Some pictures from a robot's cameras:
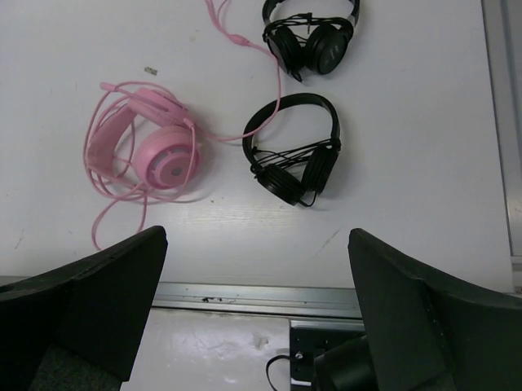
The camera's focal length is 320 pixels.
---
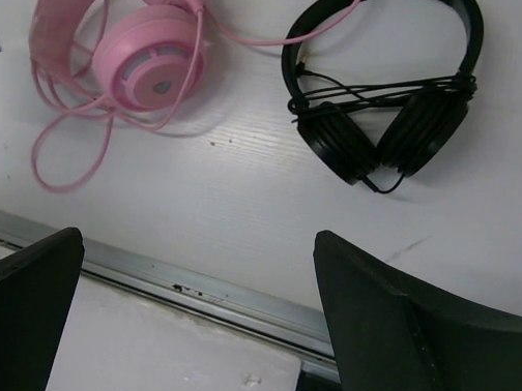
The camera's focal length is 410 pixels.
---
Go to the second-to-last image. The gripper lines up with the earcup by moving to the left.
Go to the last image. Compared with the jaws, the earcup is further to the left in the image.
